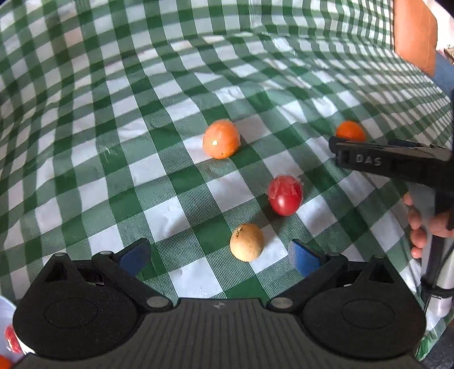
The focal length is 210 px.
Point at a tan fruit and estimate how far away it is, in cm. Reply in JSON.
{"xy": [246, 241], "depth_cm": 14.6}
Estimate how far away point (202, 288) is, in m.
0.144
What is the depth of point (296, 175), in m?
0.194
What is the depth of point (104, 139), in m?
0.208
